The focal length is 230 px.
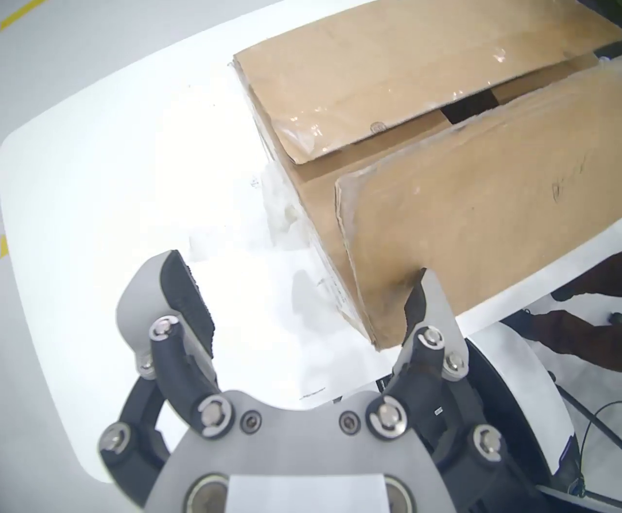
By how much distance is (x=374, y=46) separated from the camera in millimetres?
165

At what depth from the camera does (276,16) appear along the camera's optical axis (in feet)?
1.147

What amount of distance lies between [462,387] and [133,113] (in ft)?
1.623

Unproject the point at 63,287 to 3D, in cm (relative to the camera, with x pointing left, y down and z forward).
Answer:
(35.4, 4.2, 32.0)

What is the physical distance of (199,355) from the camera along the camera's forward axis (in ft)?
0.275

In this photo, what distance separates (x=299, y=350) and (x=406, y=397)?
0.261m

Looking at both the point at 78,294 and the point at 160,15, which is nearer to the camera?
the point at 78,294

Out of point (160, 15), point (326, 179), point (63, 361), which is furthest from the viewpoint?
point (160, 15)

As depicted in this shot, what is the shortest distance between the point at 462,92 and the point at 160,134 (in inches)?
15.06

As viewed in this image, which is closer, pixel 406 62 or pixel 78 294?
pixel 406 62

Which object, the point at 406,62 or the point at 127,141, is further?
the point at 127,141

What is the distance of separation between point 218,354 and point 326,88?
1.045 feet

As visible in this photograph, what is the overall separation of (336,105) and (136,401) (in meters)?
0.194

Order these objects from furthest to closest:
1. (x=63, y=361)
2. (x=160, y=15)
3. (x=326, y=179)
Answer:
(x=160, y=15), (x=63, y=361), (x=326, y=179)

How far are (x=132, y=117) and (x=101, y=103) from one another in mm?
67

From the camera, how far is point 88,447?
30.1 centimetres

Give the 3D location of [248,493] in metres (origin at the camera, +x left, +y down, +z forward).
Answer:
(0.011, 0.048, 0.045)

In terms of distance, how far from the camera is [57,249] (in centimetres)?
32.4

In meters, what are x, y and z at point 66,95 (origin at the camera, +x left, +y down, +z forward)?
(0.415, -0.286, 0.362)

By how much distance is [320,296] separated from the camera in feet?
1.032

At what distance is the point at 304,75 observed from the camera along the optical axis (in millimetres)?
164

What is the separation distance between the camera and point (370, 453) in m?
0.051

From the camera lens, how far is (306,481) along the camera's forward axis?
46 mm
